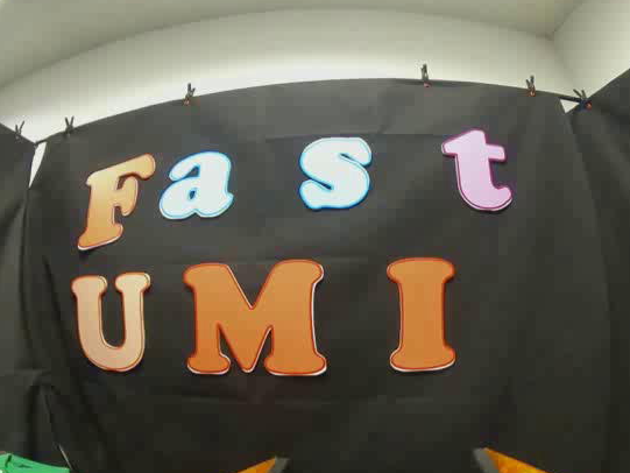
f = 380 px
in the picture how much farther away the point at 235,170 is than the point at 126,359 -> about 0.224 m
Measure how far the point at 559,90 and the point at 622,75 are from each other. -> about 0.479 m
Range to the point at 509,334? -> about 0.995 m
How far away does the point at 552,203 sit from the point where this was shot? -> about 1.157 m
So how far away from us is the point at 574,388 in this picture? -> about 0.907 m
Depth difference? the point at 559,90 vs. the point at 622,75. -> about 0.474 m
How far apart, point to point, are the point at 126,359 and the point at 235,170? -> about 0.817 m
